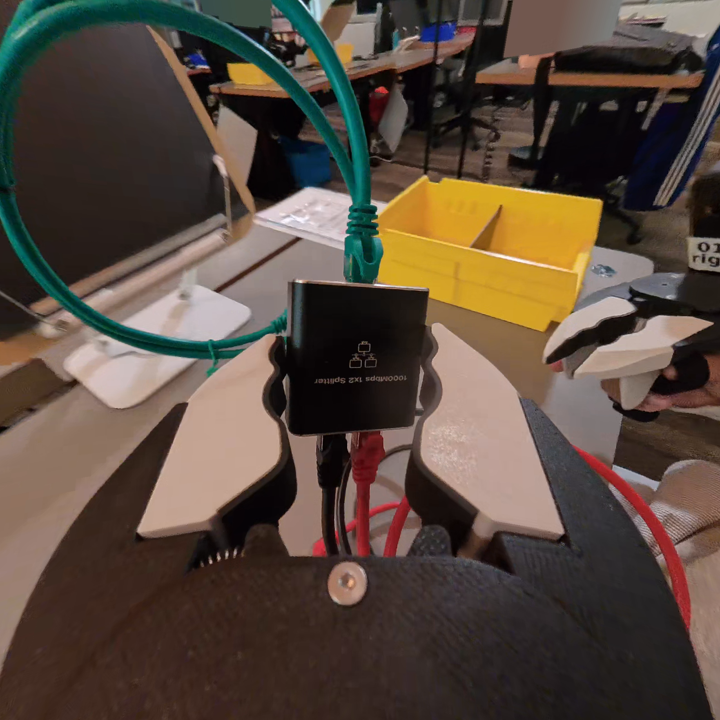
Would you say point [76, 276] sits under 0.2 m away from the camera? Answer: no
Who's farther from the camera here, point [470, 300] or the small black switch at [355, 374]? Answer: point [470, 300]
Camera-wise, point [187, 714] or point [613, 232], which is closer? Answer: point [187, 714]
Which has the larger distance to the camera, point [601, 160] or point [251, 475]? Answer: point [601, 160]
